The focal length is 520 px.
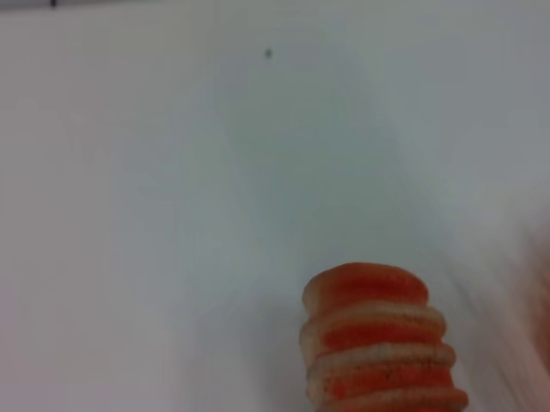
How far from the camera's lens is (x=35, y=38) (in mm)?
279

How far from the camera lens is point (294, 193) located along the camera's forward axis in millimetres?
271

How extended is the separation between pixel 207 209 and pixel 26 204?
8.0cm

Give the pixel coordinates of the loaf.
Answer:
[378,343]

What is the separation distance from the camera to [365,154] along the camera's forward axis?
0.297 meters

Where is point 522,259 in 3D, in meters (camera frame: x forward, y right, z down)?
(0.288, 0.138, 0.028)

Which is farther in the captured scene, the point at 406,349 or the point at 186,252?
the point at 186,252

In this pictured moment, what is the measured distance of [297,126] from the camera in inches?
11.57

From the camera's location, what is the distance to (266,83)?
0.304 meters

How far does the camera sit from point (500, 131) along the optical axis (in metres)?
0.335

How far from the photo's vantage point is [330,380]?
193mm

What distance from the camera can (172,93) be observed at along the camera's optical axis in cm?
28.3

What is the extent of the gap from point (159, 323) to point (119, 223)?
0.050 metres

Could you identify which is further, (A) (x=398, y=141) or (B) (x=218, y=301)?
(A) (x=398, y=141)

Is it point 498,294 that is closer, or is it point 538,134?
point 498,294

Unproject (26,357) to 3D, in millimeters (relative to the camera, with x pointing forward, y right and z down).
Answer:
(202, -93, 57)

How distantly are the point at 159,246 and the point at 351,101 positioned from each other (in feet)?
0.490

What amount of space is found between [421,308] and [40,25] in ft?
0.793
